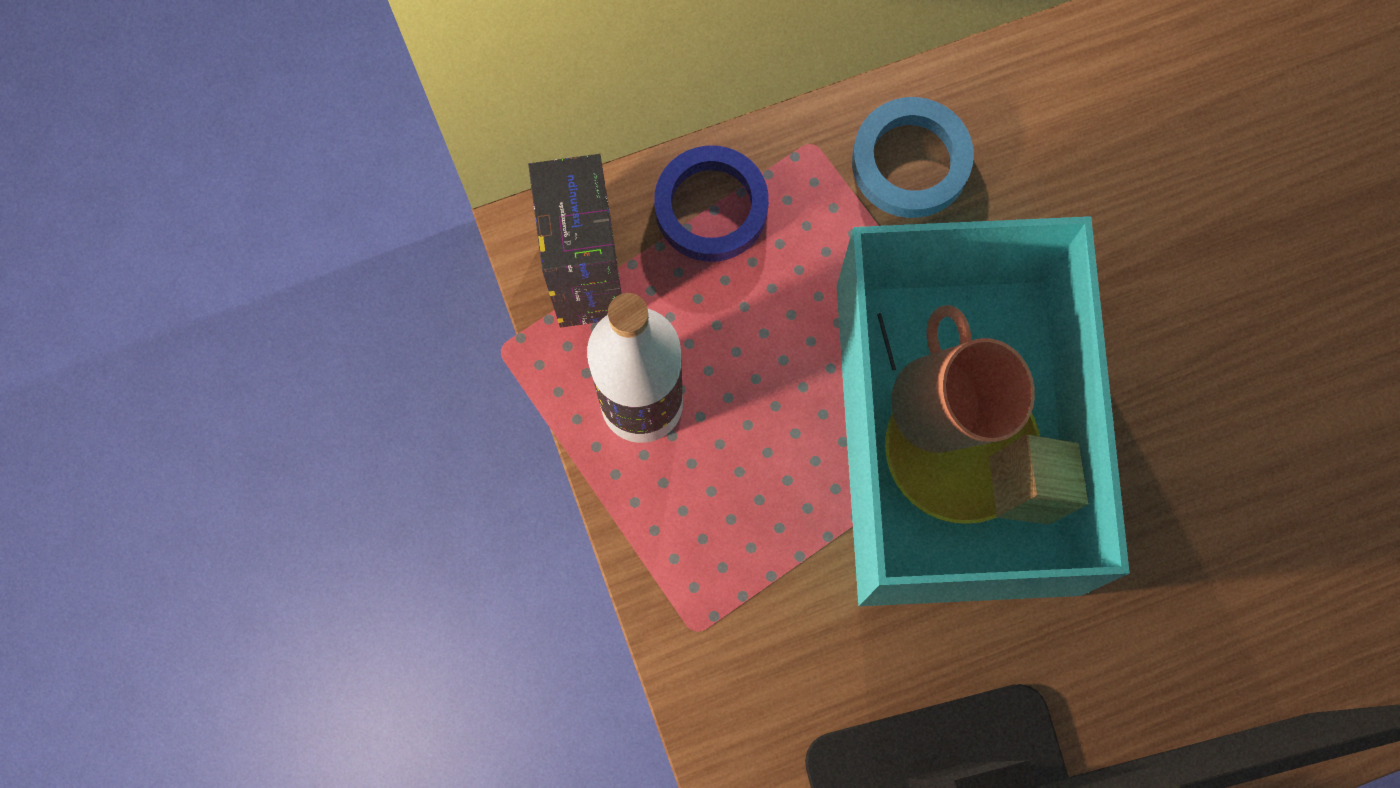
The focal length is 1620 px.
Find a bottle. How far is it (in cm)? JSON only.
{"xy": [636, 370], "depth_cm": 127.5}
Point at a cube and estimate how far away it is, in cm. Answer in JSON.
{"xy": [1038, 479], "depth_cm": 135.0}
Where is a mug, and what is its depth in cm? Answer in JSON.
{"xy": [973, 390], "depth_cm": 144.7}
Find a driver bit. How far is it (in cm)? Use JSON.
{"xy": [886, 341], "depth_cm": 150.0}
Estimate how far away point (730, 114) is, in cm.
233.5
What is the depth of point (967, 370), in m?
1.440
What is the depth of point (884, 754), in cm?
141.2
